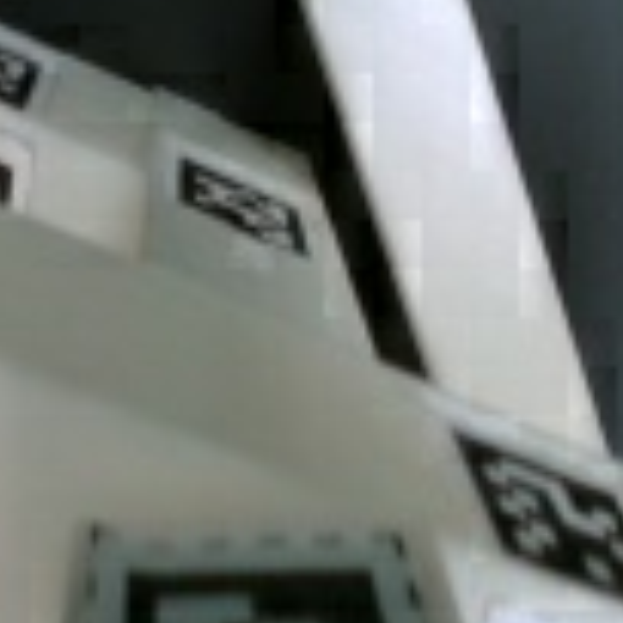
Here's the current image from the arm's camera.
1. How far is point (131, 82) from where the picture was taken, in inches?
6.9 inches
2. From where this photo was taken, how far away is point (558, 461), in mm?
115 millimetres
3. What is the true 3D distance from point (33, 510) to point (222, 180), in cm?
7.3 centimetres
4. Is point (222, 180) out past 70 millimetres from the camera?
yes
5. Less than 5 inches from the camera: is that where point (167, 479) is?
yes
